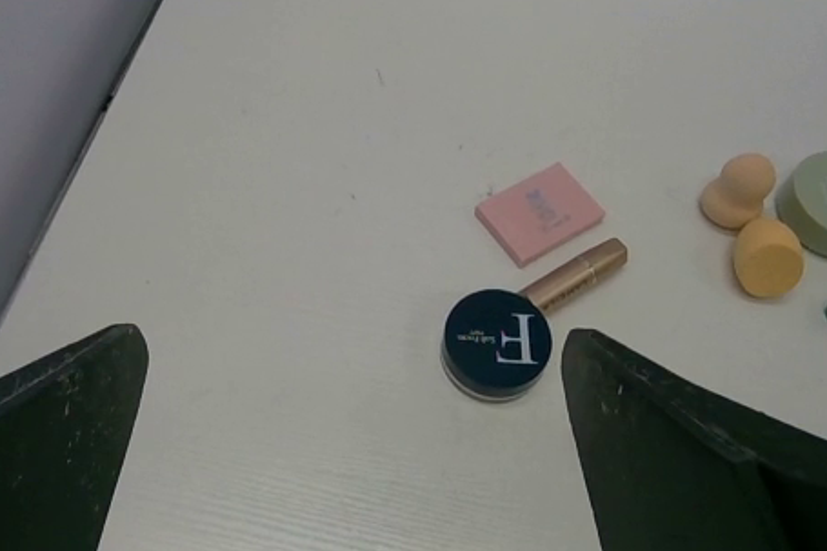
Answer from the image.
> If a waterline drawn on the image rose steadily from its bottom edge, which of the pink palette or the blue compact would it reach first?
the blue compact
> If the items were listed from top to bottom as they appear in the image, would the blue compact come after the pink palette?
yes
